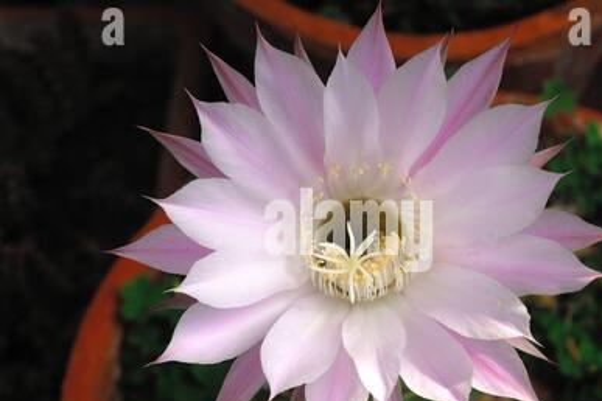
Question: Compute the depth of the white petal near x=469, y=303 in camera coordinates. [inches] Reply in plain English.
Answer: In camera coordinates, the white petal near x=469, y=303 has a depth of 11.0 inches.

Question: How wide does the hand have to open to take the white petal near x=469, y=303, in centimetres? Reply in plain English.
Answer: Side to side, the width of the white petal near x=469, y=303 is about 1.2 centimetres.

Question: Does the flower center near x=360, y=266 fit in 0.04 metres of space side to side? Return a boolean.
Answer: True

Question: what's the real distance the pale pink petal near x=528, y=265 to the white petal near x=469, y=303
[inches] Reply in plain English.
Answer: The Euclidean distance from the pale pink petal near x=528, y=265 to the white petal near x=469, y=303 measures 0.5 inches.

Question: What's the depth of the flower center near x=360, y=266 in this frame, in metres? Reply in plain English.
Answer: From where the picture was taken, the flower center near x=360, y=266 is about 0.302 metres away.

